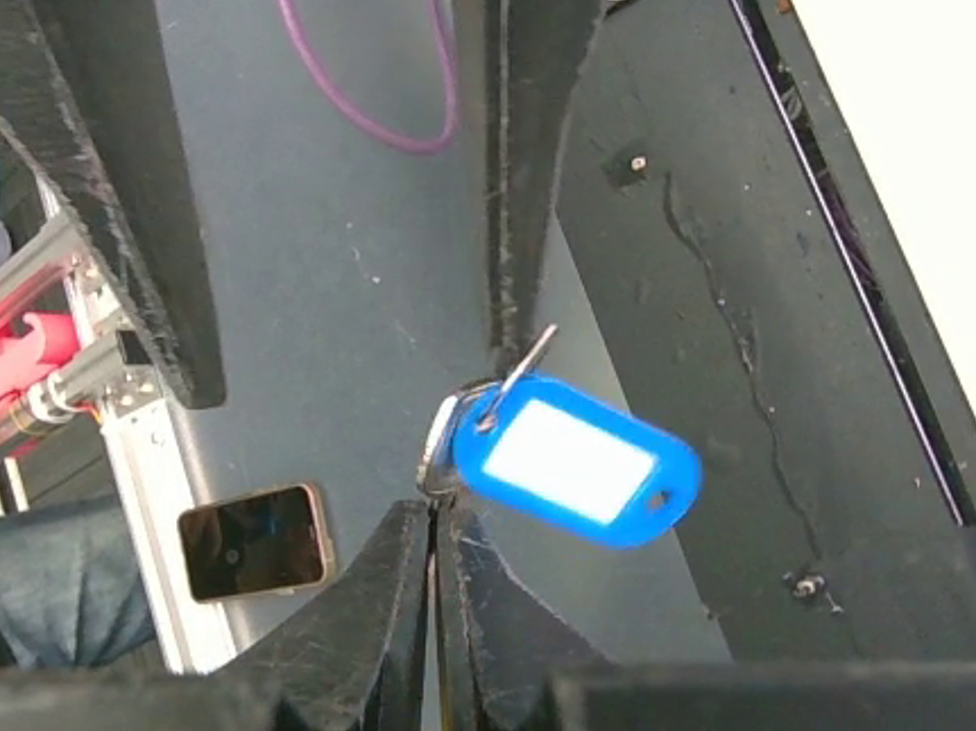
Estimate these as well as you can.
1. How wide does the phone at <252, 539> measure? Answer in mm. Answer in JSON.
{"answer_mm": 69}
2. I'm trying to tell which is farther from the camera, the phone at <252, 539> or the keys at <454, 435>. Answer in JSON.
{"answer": "phone"}
